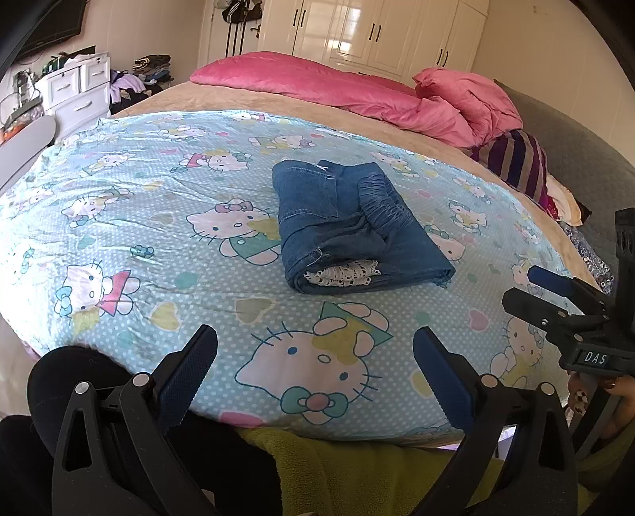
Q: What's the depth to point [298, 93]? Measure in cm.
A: About 81.9 cm.
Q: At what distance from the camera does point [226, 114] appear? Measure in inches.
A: About 20.9 in.
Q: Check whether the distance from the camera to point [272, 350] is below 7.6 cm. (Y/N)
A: N.
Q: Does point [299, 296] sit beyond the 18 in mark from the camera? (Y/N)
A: N.
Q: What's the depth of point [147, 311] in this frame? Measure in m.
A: About 0.168 m.
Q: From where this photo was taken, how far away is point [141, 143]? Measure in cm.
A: About 37.2 cm.
